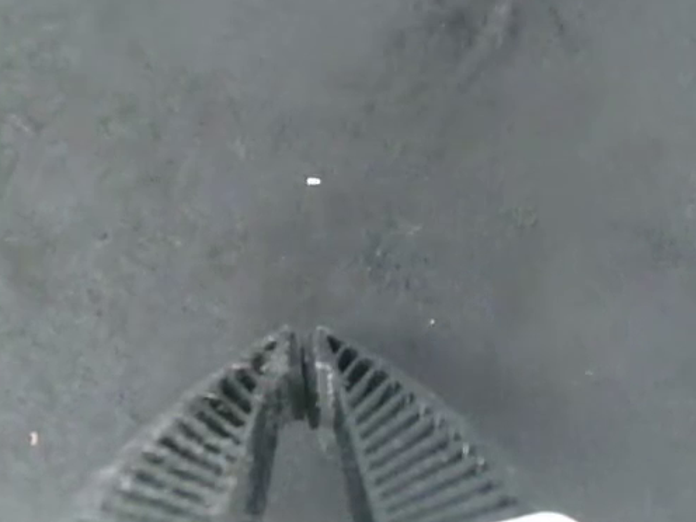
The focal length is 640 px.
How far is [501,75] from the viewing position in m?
0.14

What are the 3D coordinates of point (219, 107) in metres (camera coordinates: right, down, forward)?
(-0.027, -0.032, 0.133)

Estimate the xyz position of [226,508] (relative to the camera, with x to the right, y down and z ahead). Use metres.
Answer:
(-0.016, 0.033, 0.084)

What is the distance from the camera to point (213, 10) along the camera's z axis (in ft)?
0.43

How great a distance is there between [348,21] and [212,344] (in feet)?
0.24

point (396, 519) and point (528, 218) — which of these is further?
point (528, 218)

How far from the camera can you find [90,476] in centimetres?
13.2

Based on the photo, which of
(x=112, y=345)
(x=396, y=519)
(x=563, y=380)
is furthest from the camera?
(x=563, y=380)

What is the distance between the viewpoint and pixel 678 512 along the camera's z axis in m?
0.16

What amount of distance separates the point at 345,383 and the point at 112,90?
2.95 inches

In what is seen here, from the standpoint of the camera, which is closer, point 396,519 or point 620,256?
point 396,519

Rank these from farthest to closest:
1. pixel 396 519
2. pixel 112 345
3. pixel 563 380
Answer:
pixel 563 380 → pixel 112 345 → pixel 396 519

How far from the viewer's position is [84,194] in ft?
0.42

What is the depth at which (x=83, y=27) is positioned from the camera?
0.13 metres

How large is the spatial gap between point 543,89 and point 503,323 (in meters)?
0.06

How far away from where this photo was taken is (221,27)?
132mm

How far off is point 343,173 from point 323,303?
0.095 feet

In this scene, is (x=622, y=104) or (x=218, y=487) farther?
(x=622, y=104)

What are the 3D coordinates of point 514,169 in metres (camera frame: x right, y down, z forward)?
(0.038, -0.021, 0.146)

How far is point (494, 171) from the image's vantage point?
5.71 inches

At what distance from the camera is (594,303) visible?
0.15m

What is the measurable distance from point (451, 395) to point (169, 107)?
88 millimetres

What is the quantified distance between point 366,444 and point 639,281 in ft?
0.30
